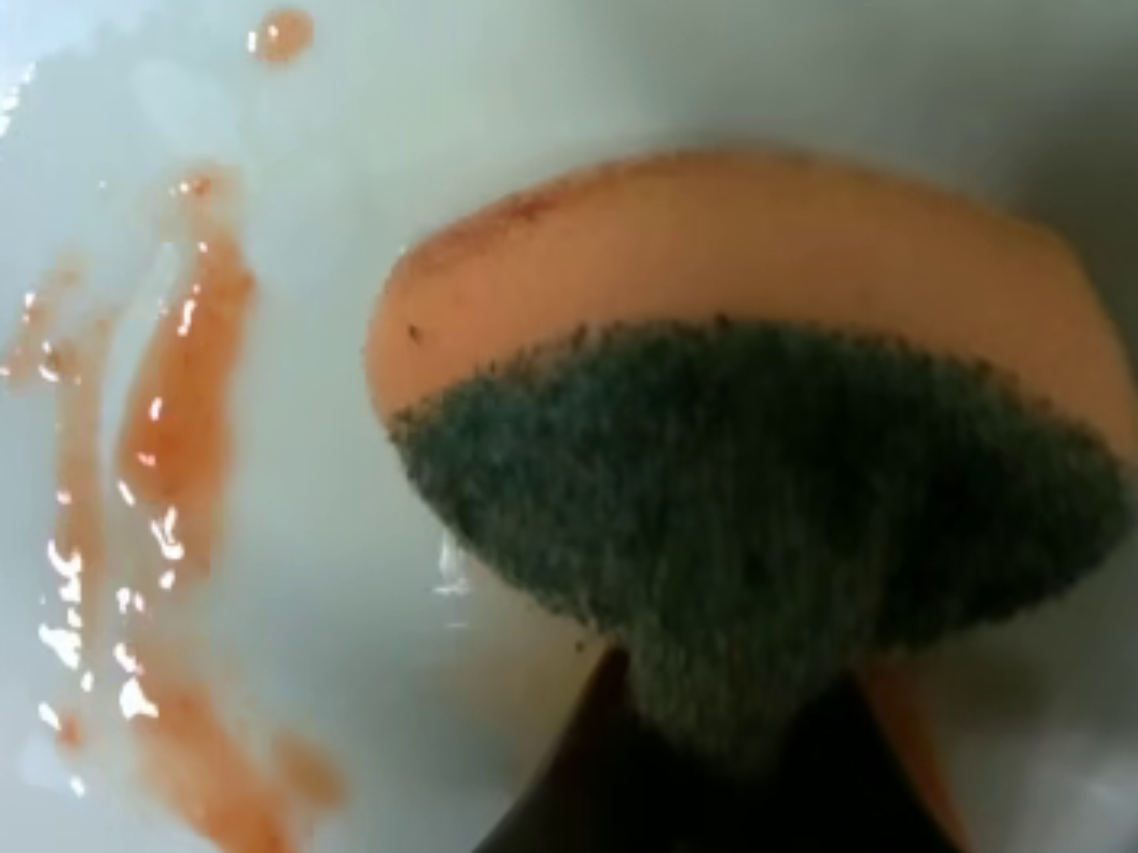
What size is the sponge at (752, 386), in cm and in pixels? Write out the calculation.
True span ~ 4.3 cm
Opposite edges: (620, 164), (907, 647)
Span in pixels = sqrt((907 - 620)**2 + (647 - 164)**2) = 562 px
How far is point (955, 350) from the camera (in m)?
0.075
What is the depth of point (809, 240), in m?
0.078
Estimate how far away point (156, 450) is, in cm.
8.3
